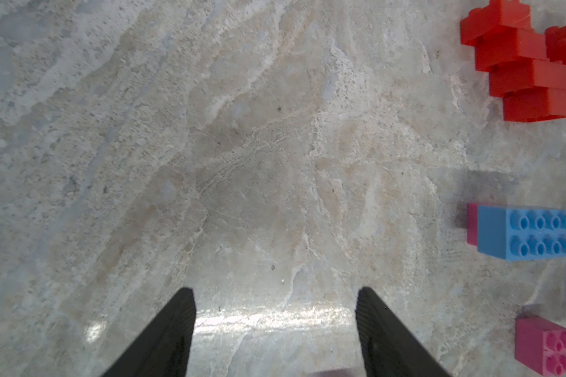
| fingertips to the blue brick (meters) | 0.183 |
